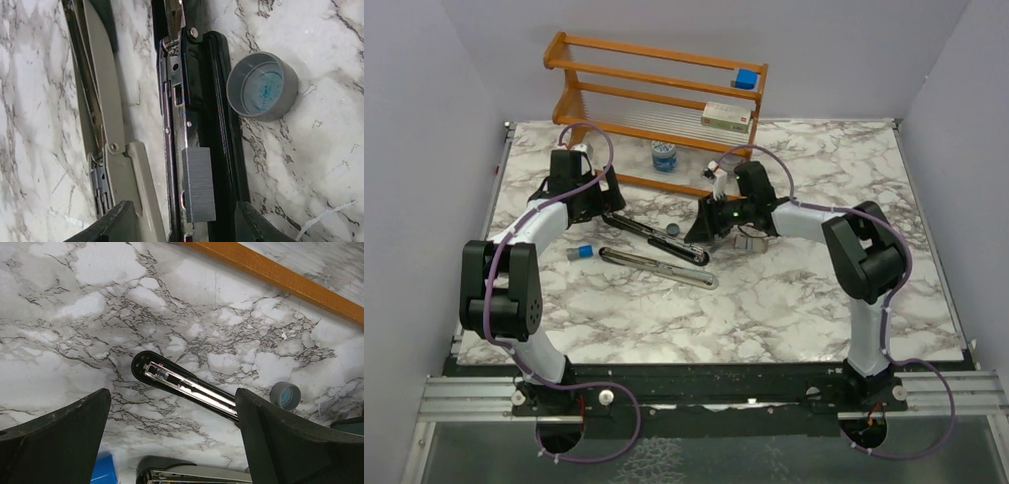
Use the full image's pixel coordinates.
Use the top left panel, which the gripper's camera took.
The distance from the fingertips to the grey cap at pixel <262, 86> is 0.077 m.
